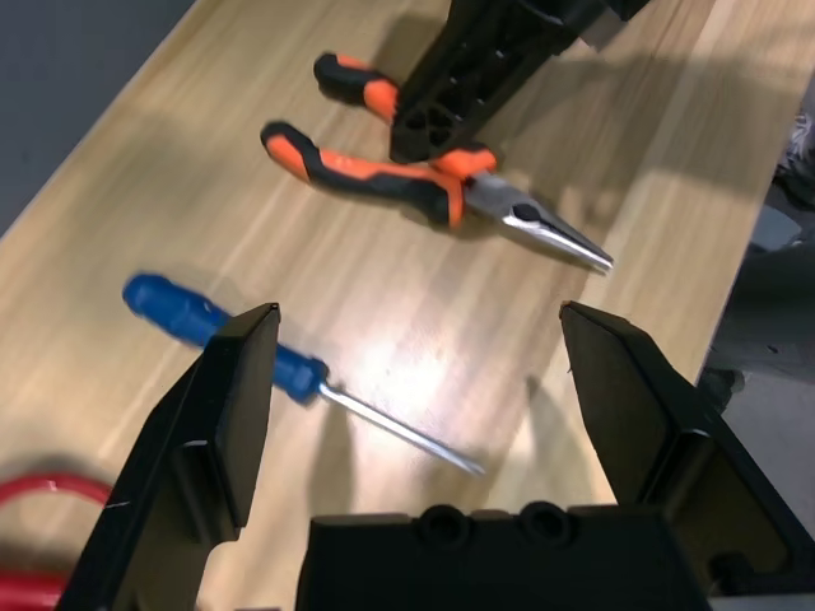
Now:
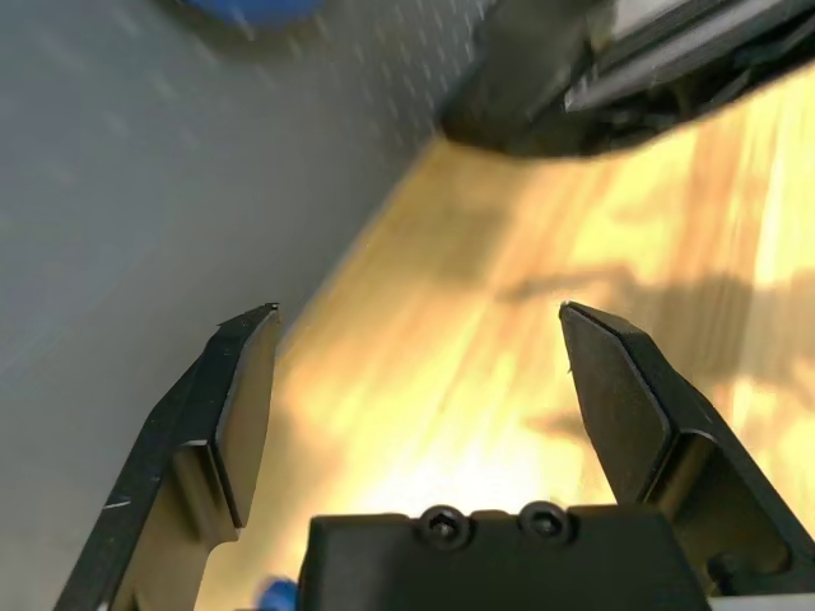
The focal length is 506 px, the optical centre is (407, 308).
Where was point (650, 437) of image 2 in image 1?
on the gripper
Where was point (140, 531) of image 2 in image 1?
on the gripper
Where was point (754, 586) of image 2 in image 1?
on the gripper
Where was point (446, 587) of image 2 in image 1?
on the gripper
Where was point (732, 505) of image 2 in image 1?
on the gripper
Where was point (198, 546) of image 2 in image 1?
on the gripper
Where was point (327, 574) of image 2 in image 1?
on the gripper
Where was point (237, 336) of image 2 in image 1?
on the gripper
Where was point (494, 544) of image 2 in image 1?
on the gripper
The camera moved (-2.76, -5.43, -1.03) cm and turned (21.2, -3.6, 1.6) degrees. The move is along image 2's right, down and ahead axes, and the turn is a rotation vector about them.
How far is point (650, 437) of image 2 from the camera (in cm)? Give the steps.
Match in image 1: it moves with the camera, so can't triangulate
Depth by eye ≈ 8.7 cm
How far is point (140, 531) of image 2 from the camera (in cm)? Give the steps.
Match in image 1: it moves with the camera, so can't triangulate
Depth by eye ≈ 6.5 cm
